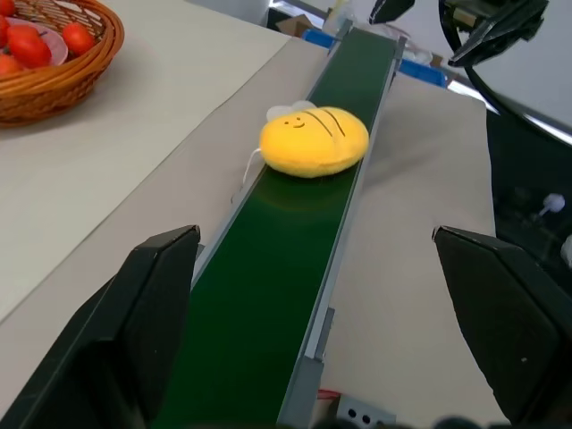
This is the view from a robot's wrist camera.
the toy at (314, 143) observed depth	288 mm
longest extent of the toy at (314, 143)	93 mm
